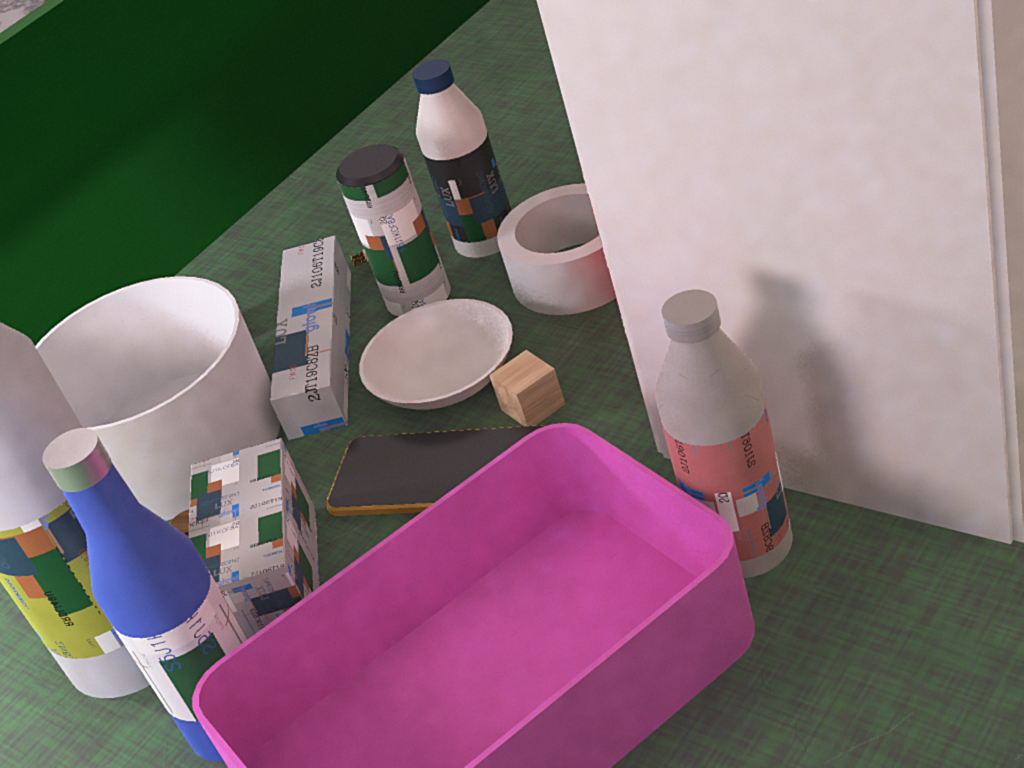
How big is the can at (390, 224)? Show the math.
True size ~ 13.0 cm
Opposite edges: (363, 147), (419, 306)
Size in pixels = sqrt((419 - 363)**2 + (306 - 147)**2) = 169 px
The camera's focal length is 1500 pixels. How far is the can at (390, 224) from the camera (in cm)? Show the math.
Distance from the camera = focal length * true size / size in pixels = 1500 * 13.0 / 169 = 115.4 cm
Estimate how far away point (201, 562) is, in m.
0.835
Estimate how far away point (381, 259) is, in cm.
114.3
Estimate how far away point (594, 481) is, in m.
0.944
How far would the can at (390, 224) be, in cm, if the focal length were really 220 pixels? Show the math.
Distance from the camera = focal length * true size / size in pixels = 220 * 13.0 / 169 = 16.9 cm
